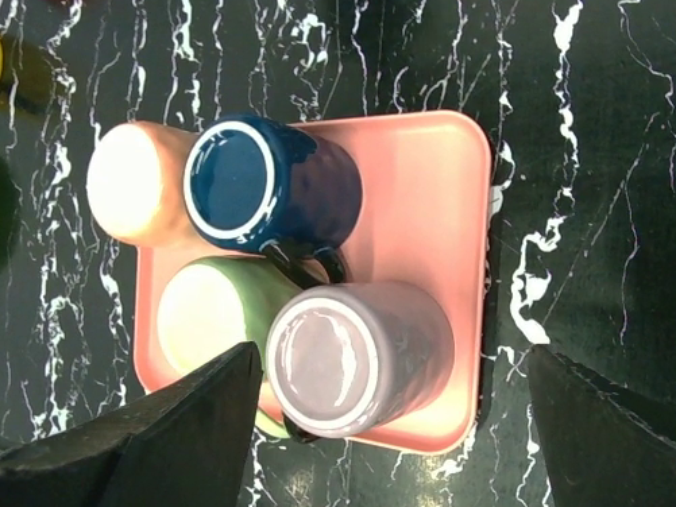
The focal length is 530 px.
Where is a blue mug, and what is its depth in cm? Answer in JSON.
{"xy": [269, 184], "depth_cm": 29.9}
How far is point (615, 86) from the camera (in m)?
0.302
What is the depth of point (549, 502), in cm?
31.7
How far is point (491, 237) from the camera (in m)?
0.333
